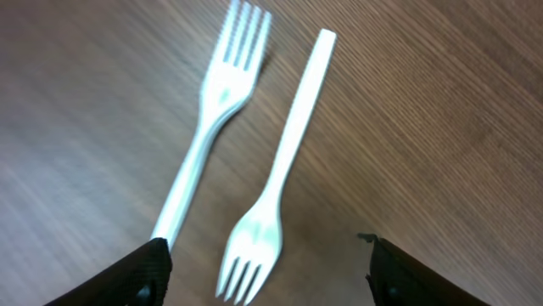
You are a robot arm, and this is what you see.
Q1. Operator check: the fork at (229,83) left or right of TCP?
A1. Left.

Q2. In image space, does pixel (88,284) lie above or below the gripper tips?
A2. Below.

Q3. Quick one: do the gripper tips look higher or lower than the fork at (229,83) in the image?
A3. Lower.

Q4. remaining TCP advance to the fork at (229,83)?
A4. Roughly 9.2 cm.

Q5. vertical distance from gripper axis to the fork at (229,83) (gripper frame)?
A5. Up by 3.8 cm.

